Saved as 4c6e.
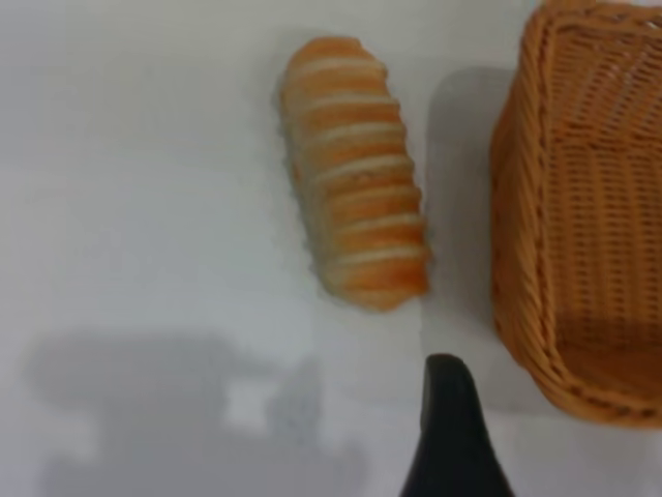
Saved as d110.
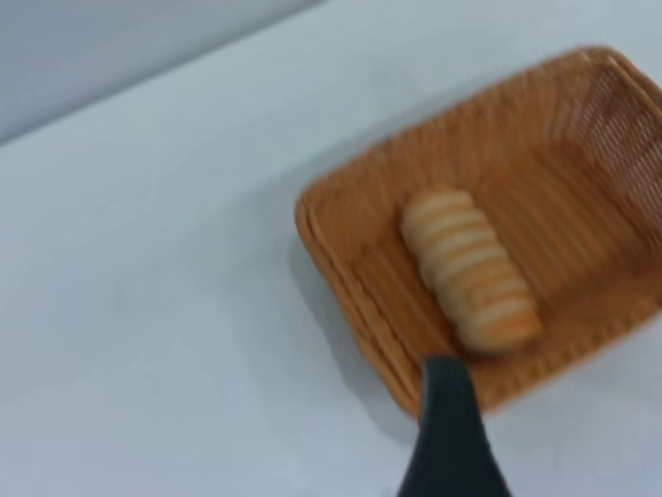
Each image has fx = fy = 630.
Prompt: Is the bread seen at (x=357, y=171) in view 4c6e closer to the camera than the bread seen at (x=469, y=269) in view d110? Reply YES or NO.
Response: YES

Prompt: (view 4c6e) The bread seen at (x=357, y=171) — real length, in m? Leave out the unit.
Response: 0.148

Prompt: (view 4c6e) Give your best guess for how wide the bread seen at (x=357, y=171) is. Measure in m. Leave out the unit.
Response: 0.065

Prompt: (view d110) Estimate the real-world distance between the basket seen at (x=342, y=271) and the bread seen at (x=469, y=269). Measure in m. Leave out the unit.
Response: 0.102

